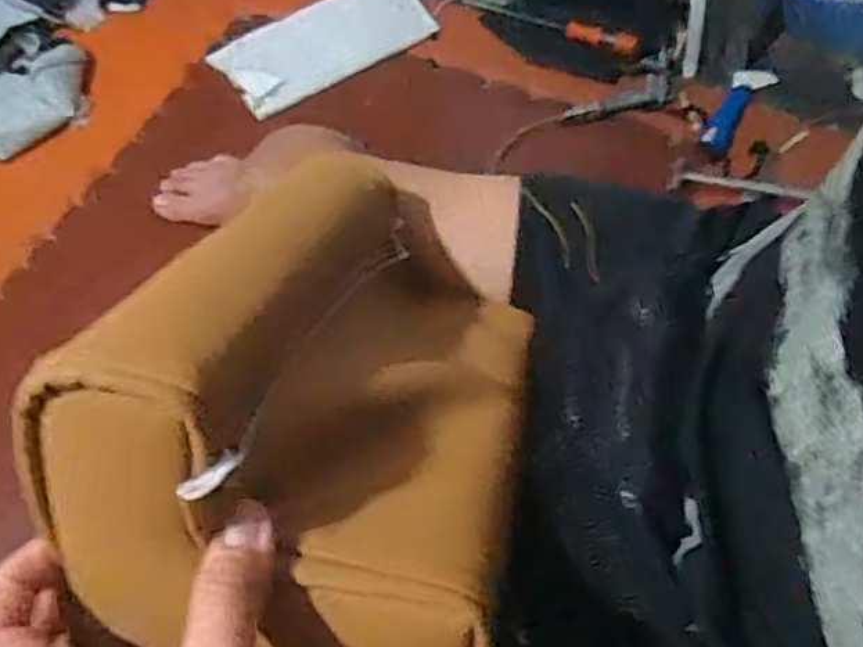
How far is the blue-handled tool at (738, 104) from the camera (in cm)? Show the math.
Opposite edges: (762, 69), (704, 148)
Actual span across the view ≈ 13.3 cm
Span in the image = sqrt((762 - 704)^2 + (148 - 69)^2) = 98 px
Focal length ≈ 810 px
Depth = focal length * actual span / span in the image = 810 * 13.3 / 98 = 109.9 cm
